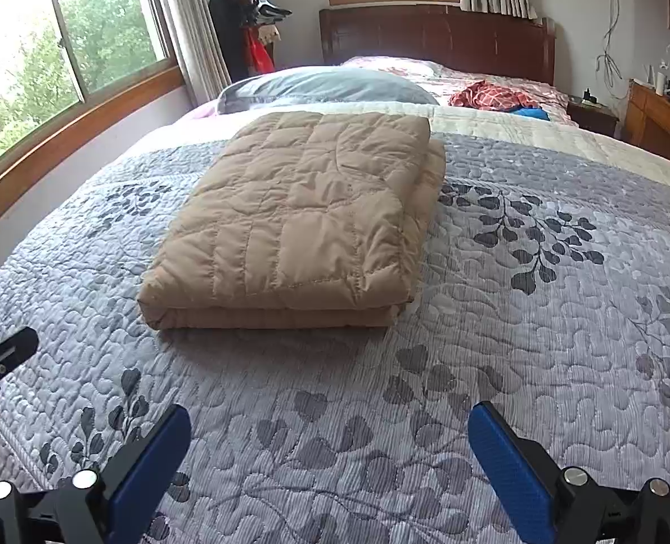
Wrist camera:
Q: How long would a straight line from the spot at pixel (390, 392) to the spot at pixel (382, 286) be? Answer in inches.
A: 3.0
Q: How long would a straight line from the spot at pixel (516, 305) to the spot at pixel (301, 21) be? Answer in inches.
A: 113.8
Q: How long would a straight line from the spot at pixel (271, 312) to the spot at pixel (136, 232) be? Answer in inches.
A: 12.4
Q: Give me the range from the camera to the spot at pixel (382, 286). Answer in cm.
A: 19.8
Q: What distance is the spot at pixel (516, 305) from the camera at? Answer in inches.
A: 10.1
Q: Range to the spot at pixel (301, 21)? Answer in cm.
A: 224.2
